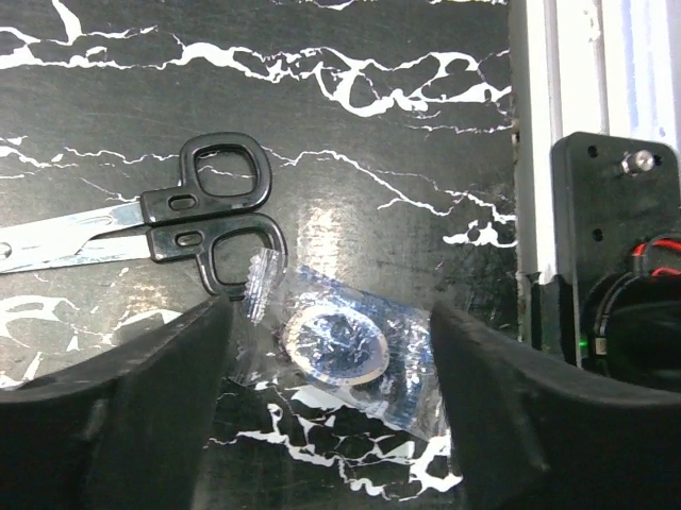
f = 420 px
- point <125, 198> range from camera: 148 mm.
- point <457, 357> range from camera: 96 mm.
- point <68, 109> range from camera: 147 mm.
